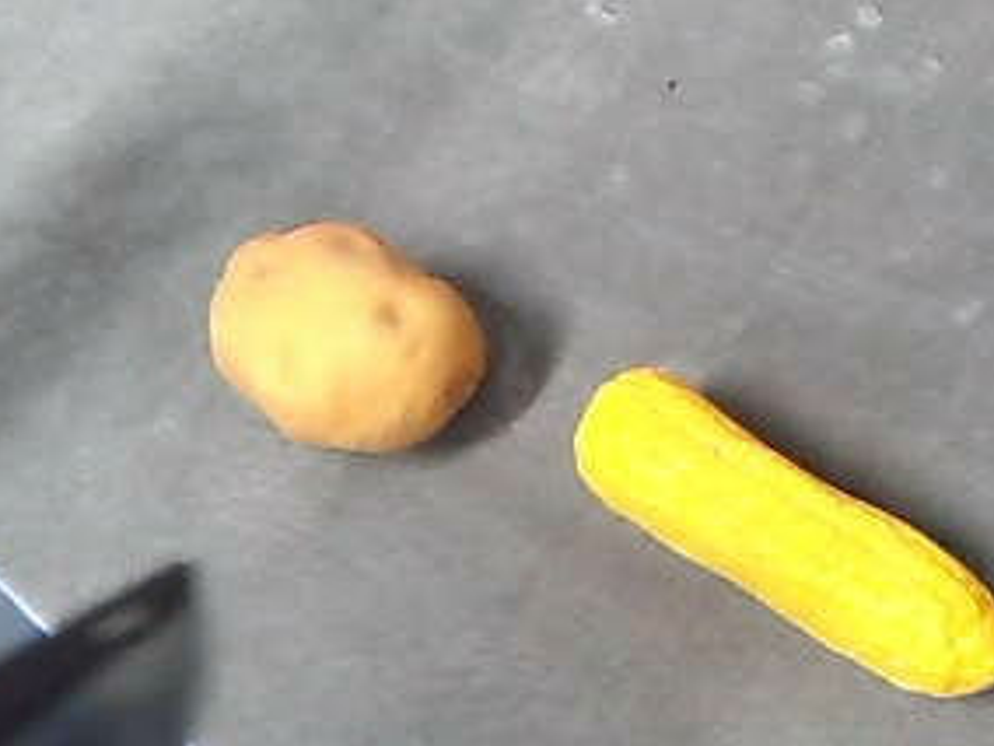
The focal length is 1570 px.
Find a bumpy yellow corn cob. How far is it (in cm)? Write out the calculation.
Location: (666, 457)
Edge pixels: (760, 600), (830, 487)
Size in the image = √((830 − 760)² + (600 − 487)²) = 133 px
Physical size ≈ 3.3 cm
Distance = focal length × physical size ÷ size in the image = 1570 × 3.3 ÷ 133 = 39.0 cm
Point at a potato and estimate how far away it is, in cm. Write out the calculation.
Location: (355, 344)
Edge pixels: (280, 431), (398, 253)
Size in the image = √((398 − 280)² + (431 − 253)²) = 214 px
Physical size ≈ 6.2 cm
Distance = focal length × physical size ÷ size in the image = 1570 × 6.2 ÷ 214 = 45.5 cm
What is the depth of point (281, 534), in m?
0.483
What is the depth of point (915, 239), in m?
0.454
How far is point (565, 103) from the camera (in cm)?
53.9
